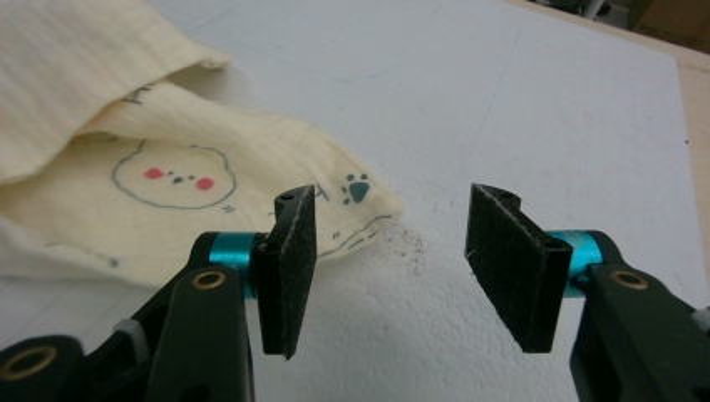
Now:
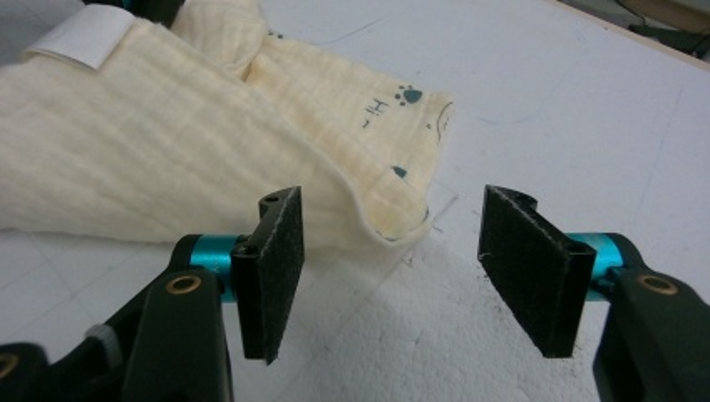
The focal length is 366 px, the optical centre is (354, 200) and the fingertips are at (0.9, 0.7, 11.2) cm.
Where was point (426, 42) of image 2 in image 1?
[287, 19]
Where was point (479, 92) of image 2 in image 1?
[338, 57]
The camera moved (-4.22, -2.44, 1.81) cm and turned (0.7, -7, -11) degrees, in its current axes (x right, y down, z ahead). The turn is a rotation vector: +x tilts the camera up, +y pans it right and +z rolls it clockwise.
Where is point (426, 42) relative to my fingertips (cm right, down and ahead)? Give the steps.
Match in image 1: (287, 19)
Lens distortion: small
Corrected for the turn = (287, 19) rotated by (-0.7, 7, 11) degrees = (367, 21)
Disparity in x = 367 - 426 = -59 px
Pixels from centre = 367 - 354 = 13 px
Depth = (focal length × move right - pixels from centre × move ahead) / disparity = (366 × (-4.22) - 13 × 1.81) / (-59) = (-1544.52 - 23.53) / (-59) = -1568.05 / (-59) = 26.6 cm
Right of the camera = (x - centre x) × depth / focal length = (426 - 354) × 26.6 / 366 = 5.2 cm
Down from the camera = (y - centre y) × depth / focal length = (42 - 200) × 26.6 / 366 = -11.5 cm
From the fingertips = (right, down, depth) - fingertips = (5.2, -11.5, 26.6) - (0.9, 0.7, 11.2) = (4.3, -12.2, 15.4) cm
Would closing now pinch that exact spot? no
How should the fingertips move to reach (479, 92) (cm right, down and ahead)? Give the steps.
Match in image 1: (338, 57)
Lens distortion: small
Corrected for the turn = (338, 57) rotated by (-0.7, 7, 11) degrees = (410, 65)
Disparity in x = 410 - 479 = -69 px
Pixels from centre = 410 - 354 = 56 px
Depth = (focal length × move right - pixels from centre × move ahead) / disparity = (366 × (-4.22) - 56 × 1.81) / (-69) = (-1544.52 - 101.36) / (-69) = -1645.88 / (-69) = 23.9 cm
Right of the camera = (x - centre x) × depth / focal length = (479 - 354) × 23.9 / 366 = 8.2 cm
Down from the camera = (y - centre y) × depth / focal length = (92 - 200) × 23.9 / 366 = -7.1 cm
From the fingertips = (right, down, depth) - fingertips = (8.2, -7.1, 23.9) - (0.9, 0.7, 11.2) = (7.3, -7.8, 12.7) cm
Would closing now pinch that exact spot? no
